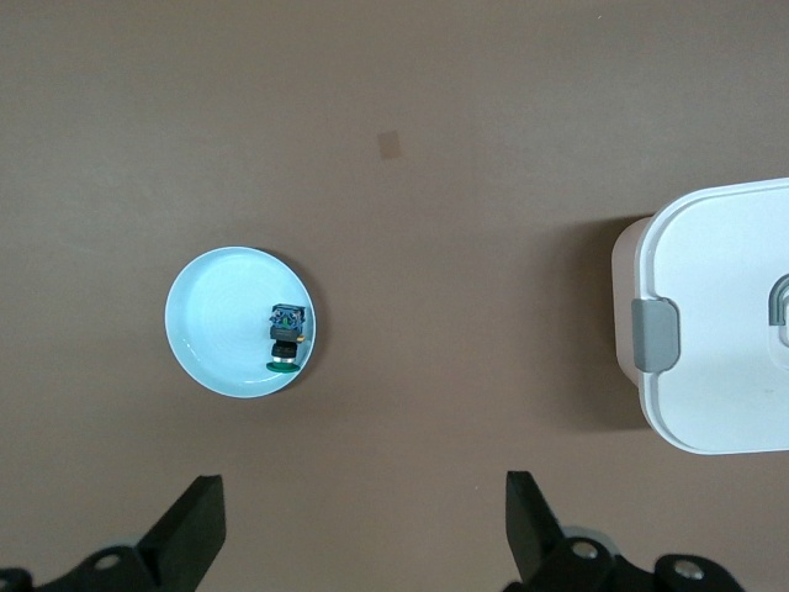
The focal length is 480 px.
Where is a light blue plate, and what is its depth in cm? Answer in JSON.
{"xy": [223, 296], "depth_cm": 58.3}
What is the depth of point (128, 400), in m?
0.61
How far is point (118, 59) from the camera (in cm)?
55.1
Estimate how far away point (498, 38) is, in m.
0.52
